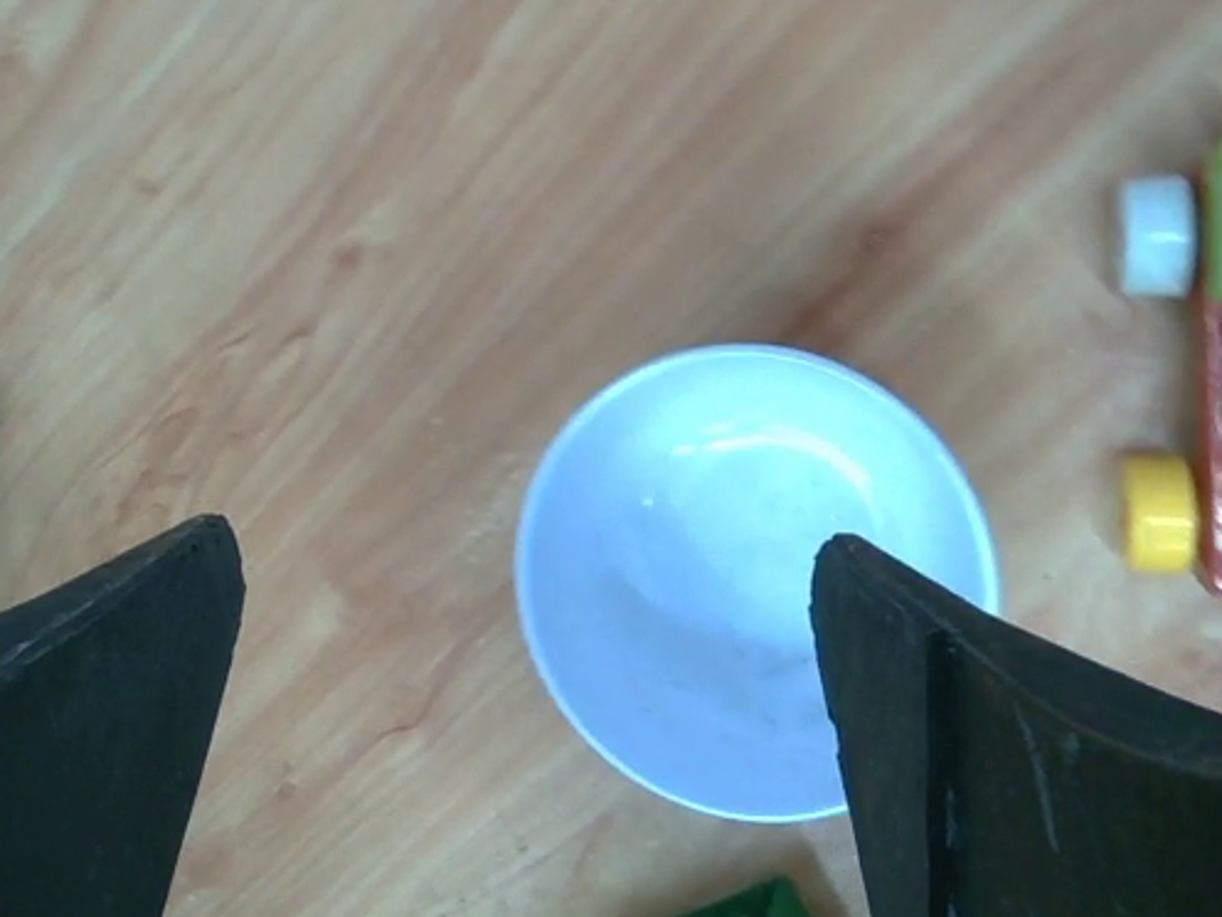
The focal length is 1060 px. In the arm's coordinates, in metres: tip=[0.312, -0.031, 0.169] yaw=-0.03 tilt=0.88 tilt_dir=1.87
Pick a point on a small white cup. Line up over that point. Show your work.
Small white cup: at (745, 452)
Where the gripper would land: (731, 454)
Error right in the image ≈ 0.003 m
Error up in the image ≈ 0.000 m
Image right, in the arm's axes = (cos(yaw), sin(yaw)) = (cos(-0.03), sin(-0.03)) = (1.000, -0.030)
Image up, in the arm's axes = (-sin(yaw), cos(yaw)) = (0.030, 1.000)
Move = error right × image right + error up × image up = 0.003 × (1.000, -0.030) + 0.000 × (0.030, 1.000) = (0.003, 0.000) m
Goal = tip + move = (0.312, -0.031) + (0.003, 0.000) = (0.315, -0.031) m
Distance to move = √(0.003² + 0.000²) = 0.003 m
Lined up to begin with (within 0.02 m)? 0.003 < 0.02, so yes
